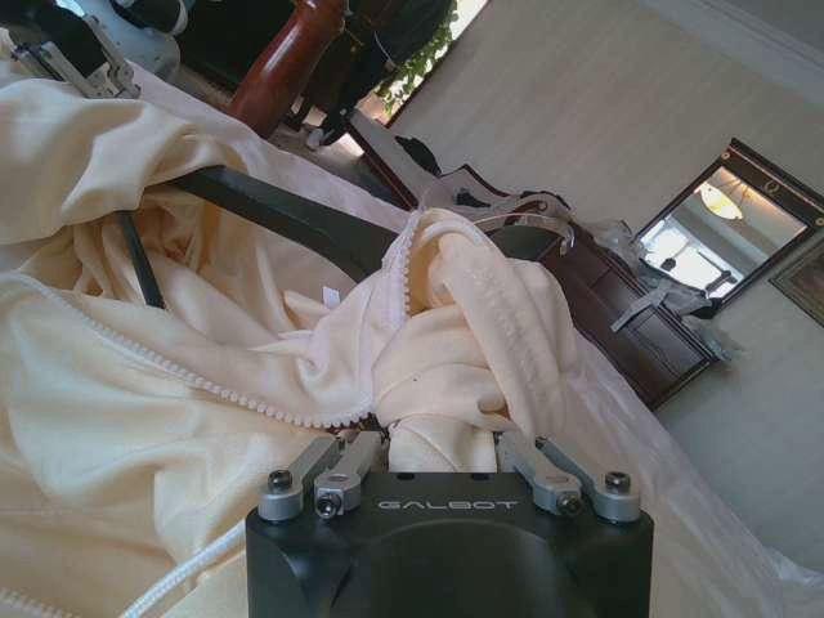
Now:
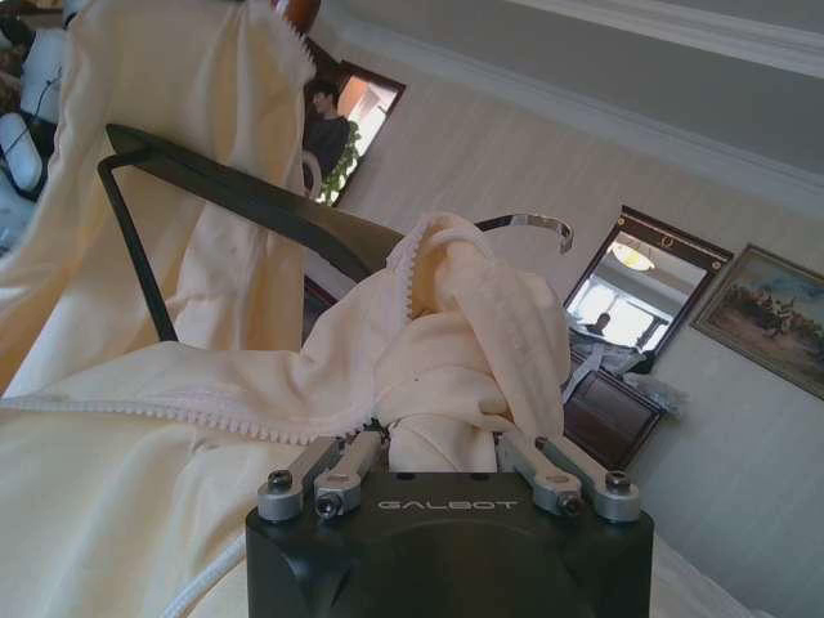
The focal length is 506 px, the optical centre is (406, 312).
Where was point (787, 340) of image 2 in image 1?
out of view
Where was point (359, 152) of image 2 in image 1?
[453, 35]
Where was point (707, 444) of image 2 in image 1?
[750, 402]
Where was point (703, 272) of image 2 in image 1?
[801, 227]
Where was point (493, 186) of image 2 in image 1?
[592, 94]
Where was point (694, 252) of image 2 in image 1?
[799, 203]
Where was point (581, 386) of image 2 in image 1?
[636, 319]
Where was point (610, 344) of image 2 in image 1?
[678, 282]
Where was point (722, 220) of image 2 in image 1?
out of view
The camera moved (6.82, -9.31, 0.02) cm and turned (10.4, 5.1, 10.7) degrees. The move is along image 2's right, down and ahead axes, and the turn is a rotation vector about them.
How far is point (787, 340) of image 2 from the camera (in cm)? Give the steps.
Same point in image 1: out of view, so can't triangulate
Depth by eye ≈ 292.3 cm
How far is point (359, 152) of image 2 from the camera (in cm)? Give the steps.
Same point in image 1: (453, 35)
Lens distortion: small
With the camera's turn undone = (453, 35) rotated by (-10.4, -5.1, -10.7) degrees = (366, 145)
Disparity in x = 366 − 359 = 7 px, too small to triangulate
Depth by eye ≈ 488.8 cm
